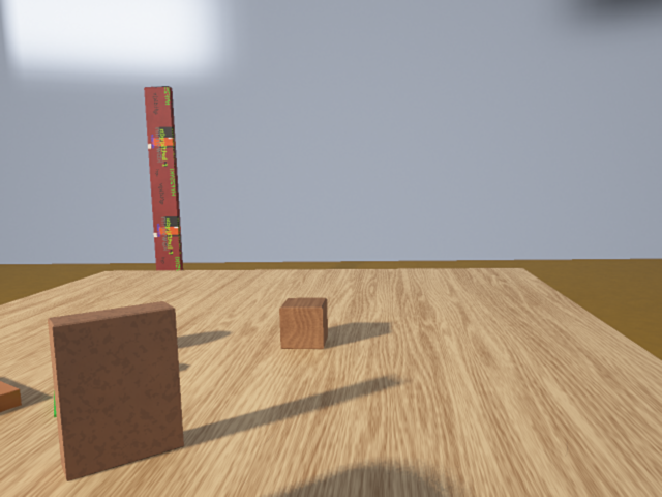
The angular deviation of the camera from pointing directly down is 83 deg.
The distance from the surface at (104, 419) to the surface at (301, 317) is 22 centimeters.
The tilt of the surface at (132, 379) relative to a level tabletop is 90 deg.
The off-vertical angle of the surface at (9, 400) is 0 deg.
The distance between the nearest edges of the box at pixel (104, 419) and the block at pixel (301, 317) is 17 centimeters.
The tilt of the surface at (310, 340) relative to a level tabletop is 90 deg.
